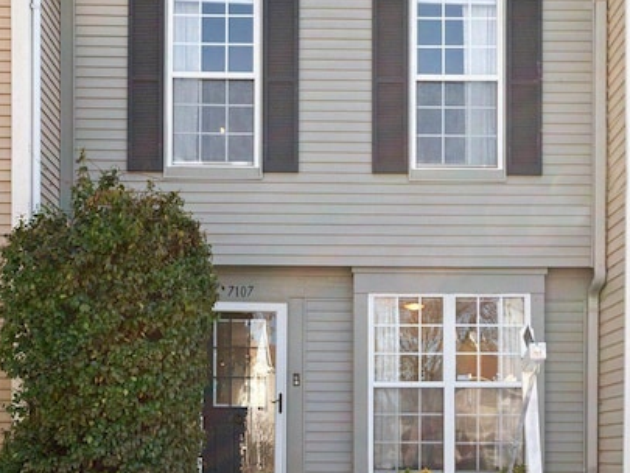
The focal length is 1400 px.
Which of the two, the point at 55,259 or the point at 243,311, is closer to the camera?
the point at 55,259

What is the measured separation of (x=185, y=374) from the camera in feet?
32.9

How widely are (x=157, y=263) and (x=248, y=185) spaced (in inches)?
98.4

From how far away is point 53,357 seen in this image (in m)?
9.81

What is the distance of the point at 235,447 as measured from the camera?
12287mm

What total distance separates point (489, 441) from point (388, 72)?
11.0ft

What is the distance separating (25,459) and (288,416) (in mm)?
3030

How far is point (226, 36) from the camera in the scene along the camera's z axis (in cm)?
1239

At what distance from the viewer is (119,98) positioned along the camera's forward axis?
12303mm

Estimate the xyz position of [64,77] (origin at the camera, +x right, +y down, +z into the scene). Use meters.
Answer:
(-2.18, -1.39, 12.28)

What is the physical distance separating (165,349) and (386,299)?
119 inches

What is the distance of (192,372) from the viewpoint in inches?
399

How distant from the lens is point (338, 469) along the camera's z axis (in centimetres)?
1228

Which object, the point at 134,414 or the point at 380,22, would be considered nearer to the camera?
the point at 134,414

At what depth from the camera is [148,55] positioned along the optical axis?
12278 millimetres

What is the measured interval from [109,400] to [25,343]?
78 centimetres

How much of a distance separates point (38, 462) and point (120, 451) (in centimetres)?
63

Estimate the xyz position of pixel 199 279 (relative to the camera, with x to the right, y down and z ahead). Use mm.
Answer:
(-838, 312, 10195)

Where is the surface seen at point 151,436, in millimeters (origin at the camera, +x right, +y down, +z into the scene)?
(-1141, 1397, 9757)

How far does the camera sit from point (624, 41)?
458 inches
